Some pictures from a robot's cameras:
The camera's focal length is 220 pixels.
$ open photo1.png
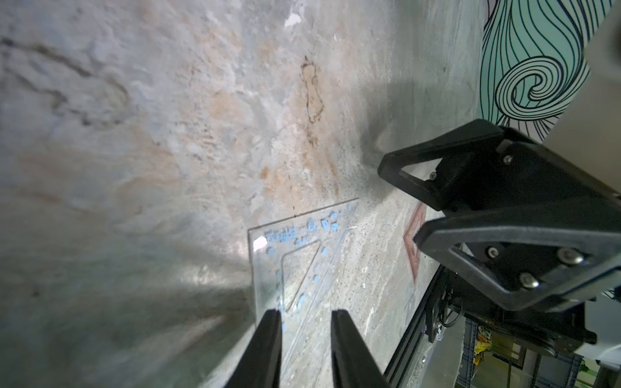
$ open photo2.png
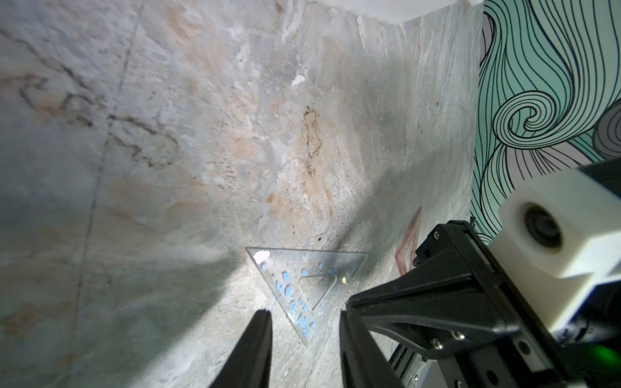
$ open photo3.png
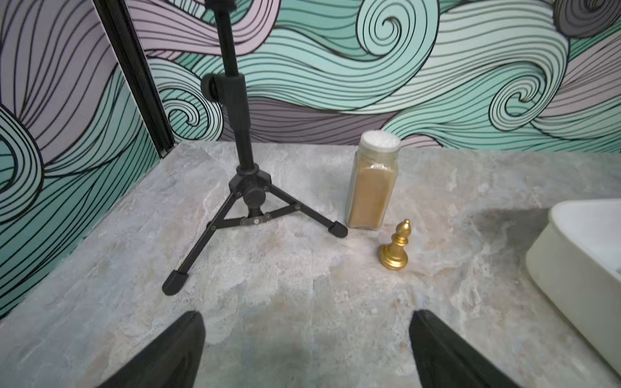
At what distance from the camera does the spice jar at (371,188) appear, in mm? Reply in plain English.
I'd say 237 millimeters.

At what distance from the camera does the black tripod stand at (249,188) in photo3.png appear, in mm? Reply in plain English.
It's 255 millimeters away.

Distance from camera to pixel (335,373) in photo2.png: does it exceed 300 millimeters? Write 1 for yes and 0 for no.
0

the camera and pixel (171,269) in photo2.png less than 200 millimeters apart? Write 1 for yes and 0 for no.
1

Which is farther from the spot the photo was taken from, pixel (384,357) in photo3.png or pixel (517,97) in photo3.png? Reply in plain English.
The more distant is pixel (517,97) in photo3.png.

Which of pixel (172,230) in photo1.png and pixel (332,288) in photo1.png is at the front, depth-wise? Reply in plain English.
Pixel (172,230) in photo1.png is closest.

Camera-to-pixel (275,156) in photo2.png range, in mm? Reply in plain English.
It's roughly 120 millimeters from the lens.

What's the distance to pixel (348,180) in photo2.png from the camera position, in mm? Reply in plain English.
Looks like 170 millimeters.

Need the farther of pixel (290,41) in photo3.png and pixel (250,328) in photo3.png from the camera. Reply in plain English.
I'd go with pixel (290,41) in photo3.png.

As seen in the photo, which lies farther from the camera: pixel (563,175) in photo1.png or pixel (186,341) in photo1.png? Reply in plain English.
Pixel (563,175) in photo1.png is deeper.

